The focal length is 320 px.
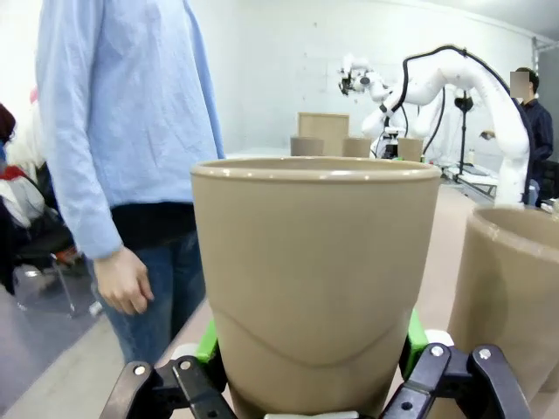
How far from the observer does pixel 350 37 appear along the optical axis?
3.281m

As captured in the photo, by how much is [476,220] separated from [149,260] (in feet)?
1.926

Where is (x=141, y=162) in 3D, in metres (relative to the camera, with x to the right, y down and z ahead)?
(-0.246, -0.093, 0.519)

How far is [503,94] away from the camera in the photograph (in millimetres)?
794

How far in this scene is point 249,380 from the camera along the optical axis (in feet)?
0.289

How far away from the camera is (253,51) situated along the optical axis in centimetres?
351.6

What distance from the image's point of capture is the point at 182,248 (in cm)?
69.4

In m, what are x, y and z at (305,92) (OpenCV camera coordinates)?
(0.288, -1.475, 3.595)

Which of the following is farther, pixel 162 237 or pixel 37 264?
pixel 37 264

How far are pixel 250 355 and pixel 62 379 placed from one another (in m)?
1.604

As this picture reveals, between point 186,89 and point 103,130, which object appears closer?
point 103,130

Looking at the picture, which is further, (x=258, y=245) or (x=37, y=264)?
(x=37, y=264)

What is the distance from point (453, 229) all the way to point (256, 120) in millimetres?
3453

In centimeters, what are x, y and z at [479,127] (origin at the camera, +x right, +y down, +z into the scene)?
(225.4, -99.5, 301.3)

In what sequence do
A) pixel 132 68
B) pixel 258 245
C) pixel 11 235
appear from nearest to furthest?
1. pixel 258 245
2. pixel 132 68
3. pixel 11 235

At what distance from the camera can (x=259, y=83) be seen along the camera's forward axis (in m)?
3.633

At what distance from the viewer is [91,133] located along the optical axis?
0.473 meters

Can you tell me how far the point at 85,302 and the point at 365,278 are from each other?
7.234 feet

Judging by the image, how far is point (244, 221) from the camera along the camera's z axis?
69 mm

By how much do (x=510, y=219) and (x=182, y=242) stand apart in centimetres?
63.7

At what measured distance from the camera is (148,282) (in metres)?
0.548

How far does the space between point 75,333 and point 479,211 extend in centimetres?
192.9

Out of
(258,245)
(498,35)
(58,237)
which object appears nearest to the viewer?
(258,245)
